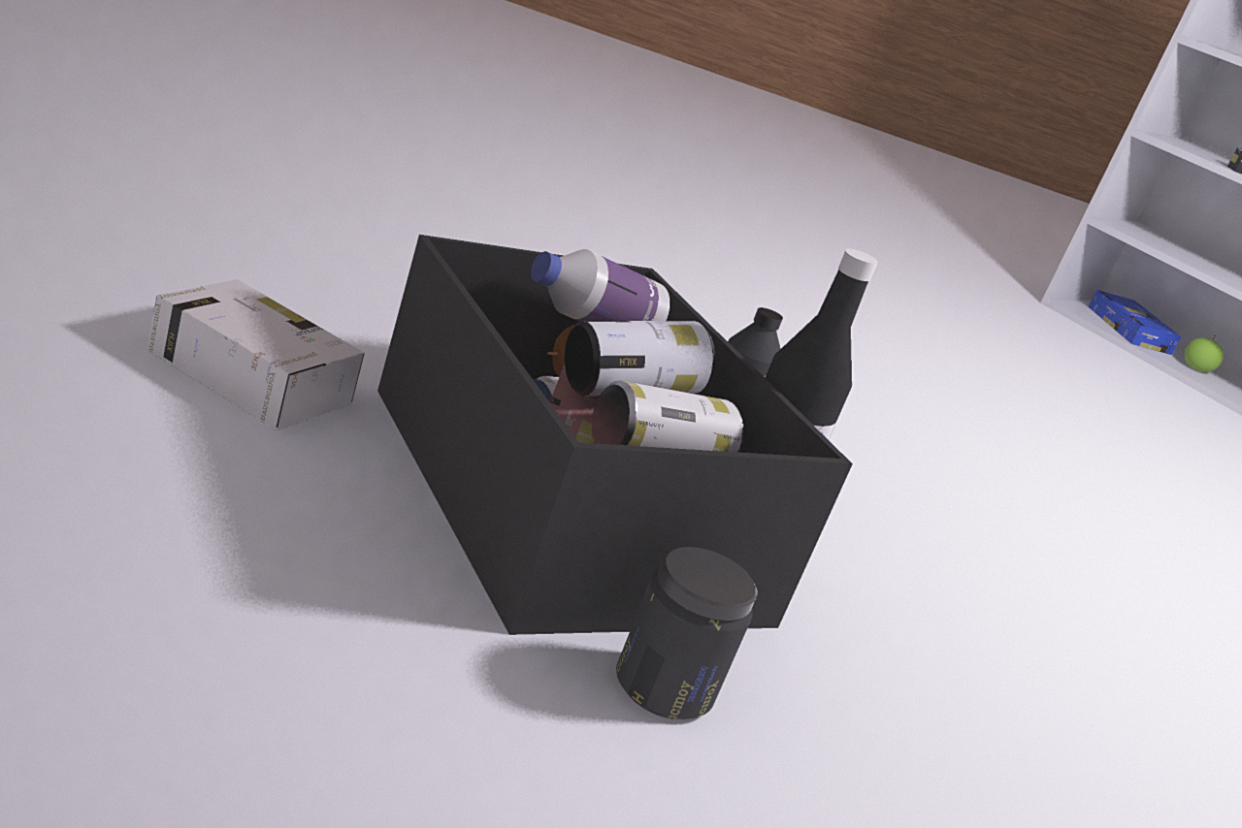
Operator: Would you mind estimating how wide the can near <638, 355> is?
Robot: ~0.055 m.
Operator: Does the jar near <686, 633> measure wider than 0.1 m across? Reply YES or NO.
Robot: NO.
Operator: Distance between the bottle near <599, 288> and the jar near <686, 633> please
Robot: ~0.400 m.
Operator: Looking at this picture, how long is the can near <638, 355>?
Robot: ~0.133 m.
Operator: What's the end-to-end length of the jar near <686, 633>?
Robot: ~0.127 m.
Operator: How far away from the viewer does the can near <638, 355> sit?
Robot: ~1.100 m.
